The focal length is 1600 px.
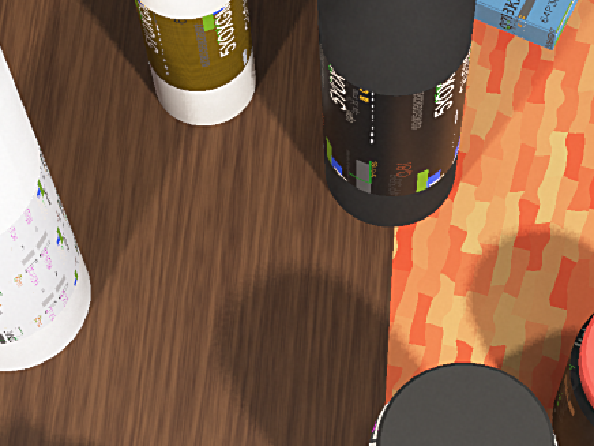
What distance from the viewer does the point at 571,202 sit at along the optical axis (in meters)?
0.911

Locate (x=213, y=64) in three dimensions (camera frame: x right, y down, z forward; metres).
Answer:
(-0.046, -0.087, 0.881)

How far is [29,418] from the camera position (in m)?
0.867

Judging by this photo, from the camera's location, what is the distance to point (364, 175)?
0.856 meters

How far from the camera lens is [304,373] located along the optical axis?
87.3 centimetres

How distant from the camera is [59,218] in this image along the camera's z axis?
80.4 centimetres

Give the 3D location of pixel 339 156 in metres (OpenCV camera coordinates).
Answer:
(0.023, -0.036, 0.857)

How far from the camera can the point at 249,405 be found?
86.6 cm

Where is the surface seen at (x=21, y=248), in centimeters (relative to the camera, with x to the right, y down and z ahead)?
(-13.1, 1.2, 76.7)

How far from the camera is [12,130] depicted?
70.3cm

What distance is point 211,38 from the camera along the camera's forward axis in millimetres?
858

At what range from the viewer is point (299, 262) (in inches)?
35.46
